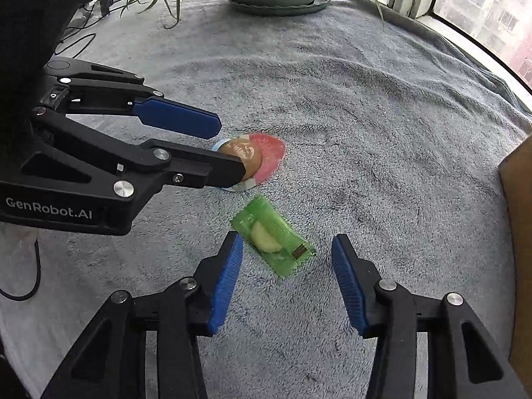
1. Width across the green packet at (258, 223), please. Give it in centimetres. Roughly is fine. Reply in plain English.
The green packet at (258, 223) has a width of 2 centimetres.
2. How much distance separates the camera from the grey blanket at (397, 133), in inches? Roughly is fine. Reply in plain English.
The grey blanket at (397, 133) has a depth from the camera of 6 inches.
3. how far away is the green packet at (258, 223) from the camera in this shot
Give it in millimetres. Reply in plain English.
The green packet at (258, 223) appears at a camera distance of 130 millimetres.
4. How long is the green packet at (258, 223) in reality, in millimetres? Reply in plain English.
The span of the green packet at (258, 223) along its longest direction is 45 millimetres.
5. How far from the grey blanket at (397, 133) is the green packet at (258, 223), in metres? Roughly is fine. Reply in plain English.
Measured in 3D, the distance from the green packet at (258, 223) to the grey blanket at (397, 133) is 0.12 metres.
